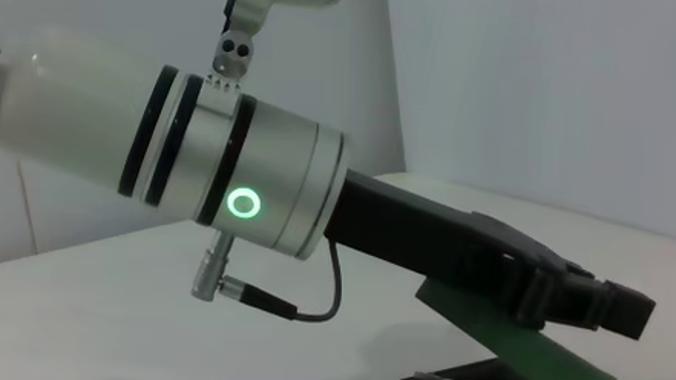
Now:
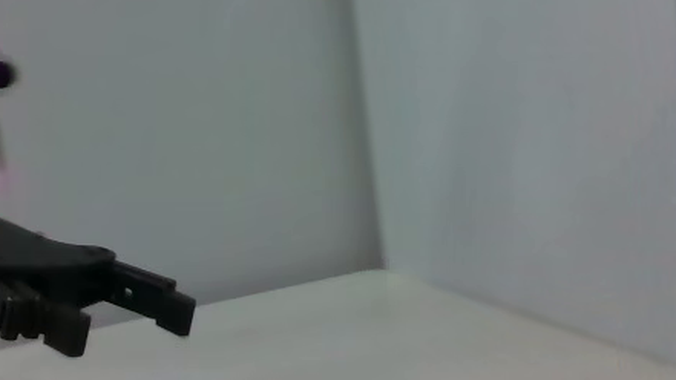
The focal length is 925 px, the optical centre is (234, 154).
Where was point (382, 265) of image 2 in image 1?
[404, 167]
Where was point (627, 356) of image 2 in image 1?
[675, 245]
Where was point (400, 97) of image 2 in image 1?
out of view
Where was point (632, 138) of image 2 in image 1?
out of view
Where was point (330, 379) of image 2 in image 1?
[359, 278]
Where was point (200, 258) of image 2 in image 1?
hidden
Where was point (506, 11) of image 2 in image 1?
out of view
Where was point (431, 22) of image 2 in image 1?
out of view
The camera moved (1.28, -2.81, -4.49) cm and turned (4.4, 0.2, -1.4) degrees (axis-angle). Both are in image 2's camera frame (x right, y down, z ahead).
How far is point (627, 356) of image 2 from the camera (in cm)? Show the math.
Match in image 1: (675, 245)
Lens distortion: small
Without the rotation = (675, 245) rotated by (-4.4, -0.2, 1.4) degrees = (673, 328)
Parallax in x = 673 - 627 = 46 px
Pixels from centre = 673 - 234 = 439 px
Depth = (focal length * move right - pixels from centre * move ahead) / parallax = (925 * 1.28 - 439 * (-4.49)) / 46 = (1184 - (-1971.11)) / 46 = 3155.11 / 46 = 68.6 cm
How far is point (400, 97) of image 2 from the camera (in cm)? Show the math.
Match in image 1: out of view, so can't triangulate
Depth: about 89.8 cm
